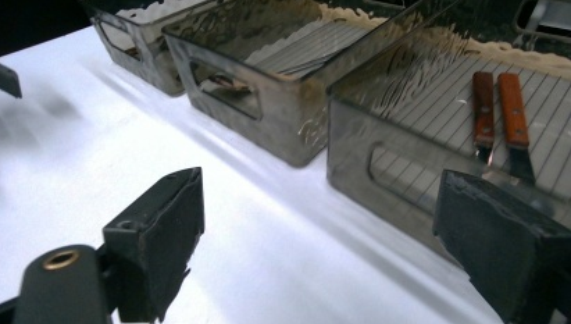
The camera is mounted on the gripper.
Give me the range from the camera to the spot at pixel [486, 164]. Approximately 0.104 m.
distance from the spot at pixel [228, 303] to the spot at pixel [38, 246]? About 0.146 m, straight-line.
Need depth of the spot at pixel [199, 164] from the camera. Depth: 0.247 m.
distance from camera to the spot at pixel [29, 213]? Around 0.231 m.
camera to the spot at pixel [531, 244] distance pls 0.061 m.
